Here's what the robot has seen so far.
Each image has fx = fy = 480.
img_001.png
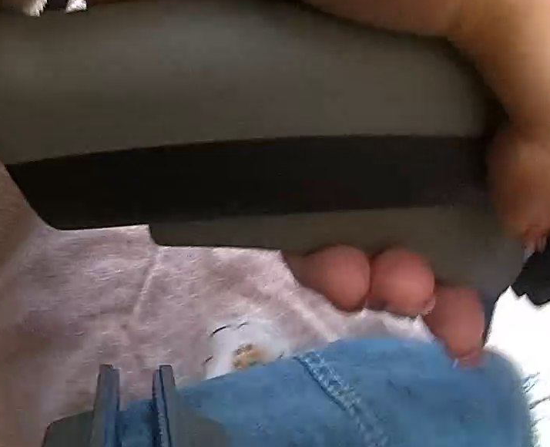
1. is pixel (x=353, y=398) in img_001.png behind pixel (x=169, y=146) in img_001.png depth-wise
yep
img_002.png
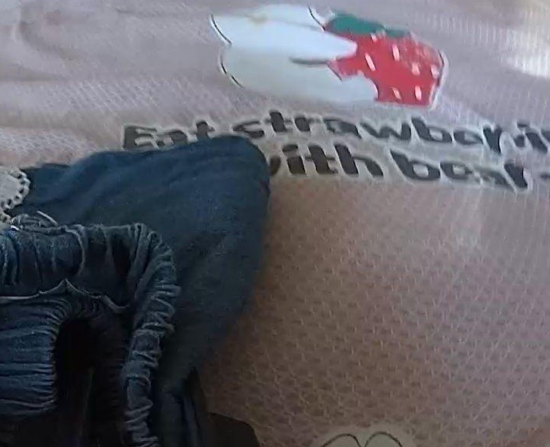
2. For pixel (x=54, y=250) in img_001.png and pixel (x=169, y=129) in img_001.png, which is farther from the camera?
pixel (x=54, y=250) in img_001.png
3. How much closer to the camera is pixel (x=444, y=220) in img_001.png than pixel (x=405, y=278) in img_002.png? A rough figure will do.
0.07m
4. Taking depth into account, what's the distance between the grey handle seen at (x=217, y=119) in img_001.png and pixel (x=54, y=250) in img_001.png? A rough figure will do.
0.11m
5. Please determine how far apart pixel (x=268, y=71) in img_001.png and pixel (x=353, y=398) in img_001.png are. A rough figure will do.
0.10m
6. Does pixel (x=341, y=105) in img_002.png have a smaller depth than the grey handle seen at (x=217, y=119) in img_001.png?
nope
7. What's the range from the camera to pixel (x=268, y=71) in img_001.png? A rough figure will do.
0.07m
